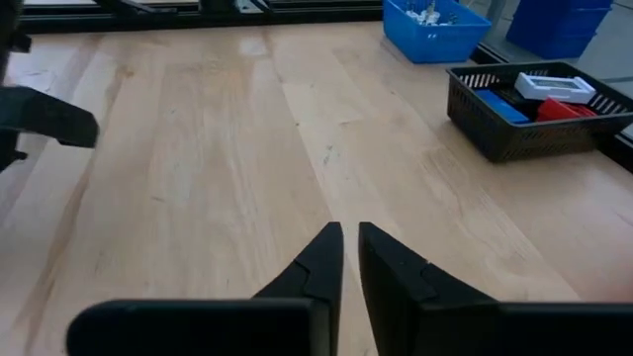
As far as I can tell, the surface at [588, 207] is 27.6 centimetres from the camera.
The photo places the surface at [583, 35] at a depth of 255.1 centimetres.
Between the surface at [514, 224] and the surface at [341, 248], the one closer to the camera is the surface at [341, 248].
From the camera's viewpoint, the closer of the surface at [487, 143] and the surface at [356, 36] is the surface at [487, 143].
